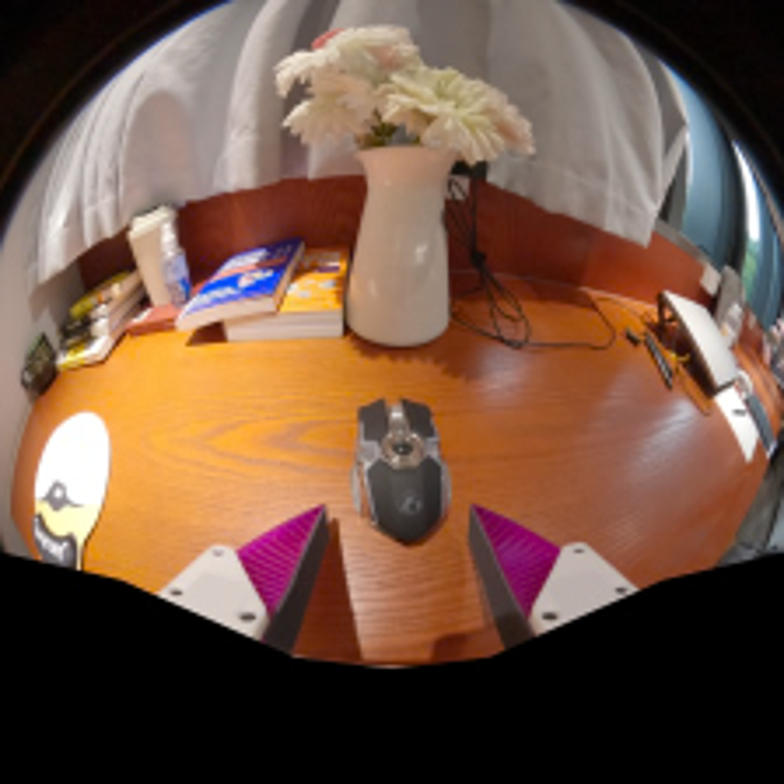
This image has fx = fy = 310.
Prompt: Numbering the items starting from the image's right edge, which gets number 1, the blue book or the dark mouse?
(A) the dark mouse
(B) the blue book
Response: (A)

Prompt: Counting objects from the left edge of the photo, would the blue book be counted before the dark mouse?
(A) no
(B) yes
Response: (B)

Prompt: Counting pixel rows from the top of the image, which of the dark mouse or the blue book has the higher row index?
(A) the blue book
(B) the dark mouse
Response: (B)

